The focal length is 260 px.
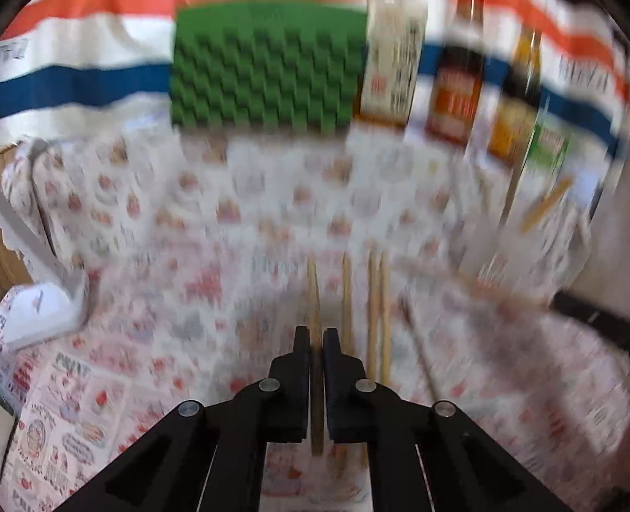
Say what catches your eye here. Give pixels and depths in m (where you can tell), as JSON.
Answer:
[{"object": "wooden chopstick", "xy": [314, 299]}, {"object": "thin fork", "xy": [418, 345], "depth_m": 0.212}]

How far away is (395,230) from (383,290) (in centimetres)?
9.0

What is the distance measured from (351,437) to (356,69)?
25.3cm

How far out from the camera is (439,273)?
0.310 m

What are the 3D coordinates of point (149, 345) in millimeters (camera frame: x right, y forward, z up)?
(-137, 173, -72)

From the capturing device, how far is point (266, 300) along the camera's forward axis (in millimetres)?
237

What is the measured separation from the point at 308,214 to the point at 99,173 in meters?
0.281

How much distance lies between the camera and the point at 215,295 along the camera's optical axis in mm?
232

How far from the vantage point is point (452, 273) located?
0.317 metres

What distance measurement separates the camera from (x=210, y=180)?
0.261 m

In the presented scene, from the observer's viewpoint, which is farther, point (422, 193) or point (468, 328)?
point (422, 193)

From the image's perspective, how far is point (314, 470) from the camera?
118 millimetres

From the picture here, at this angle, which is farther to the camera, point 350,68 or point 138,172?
point 138,172

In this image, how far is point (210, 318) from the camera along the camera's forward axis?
20.9cm

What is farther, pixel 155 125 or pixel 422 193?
pixel 422 193

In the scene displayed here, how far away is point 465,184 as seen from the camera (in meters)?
0.278

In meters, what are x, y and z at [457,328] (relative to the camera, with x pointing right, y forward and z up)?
(0.149, 0.233, -0.074)

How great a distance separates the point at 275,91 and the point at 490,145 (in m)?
0.304
